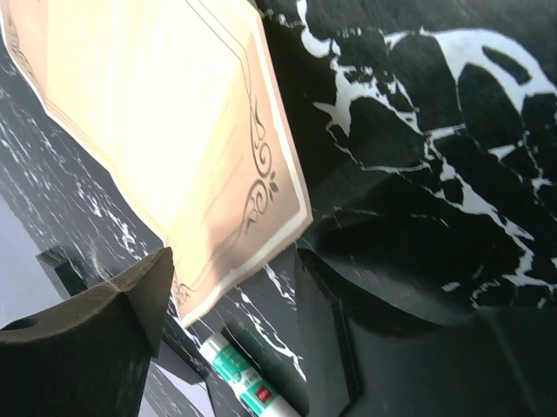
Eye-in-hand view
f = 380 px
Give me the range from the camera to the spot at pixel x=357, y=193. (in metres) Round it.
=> around 0.12 m
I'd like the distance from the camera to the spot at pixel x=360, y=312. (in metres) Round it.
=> around 0.08 m
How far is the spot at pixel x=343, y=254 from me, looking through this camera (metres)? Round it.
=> around 0.14 m
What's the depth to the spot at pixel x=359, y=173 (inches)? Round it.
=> around 5 in
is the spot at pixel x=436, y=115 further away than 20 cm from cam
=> no
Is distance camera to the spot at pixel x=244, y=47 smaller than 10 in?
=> yes
